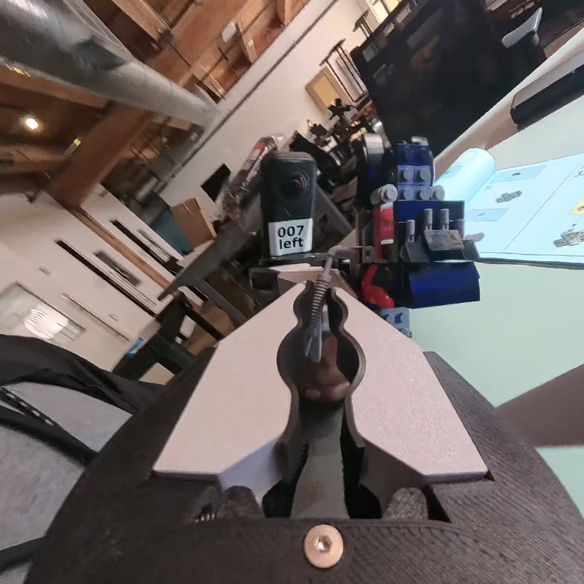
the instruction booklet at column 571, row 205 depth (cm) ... 24
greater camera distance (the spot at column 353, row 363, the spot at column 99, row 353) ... spot at column 99, row 353
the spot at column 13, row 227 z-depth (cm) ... 468
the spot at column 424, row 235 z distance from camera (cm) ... 12
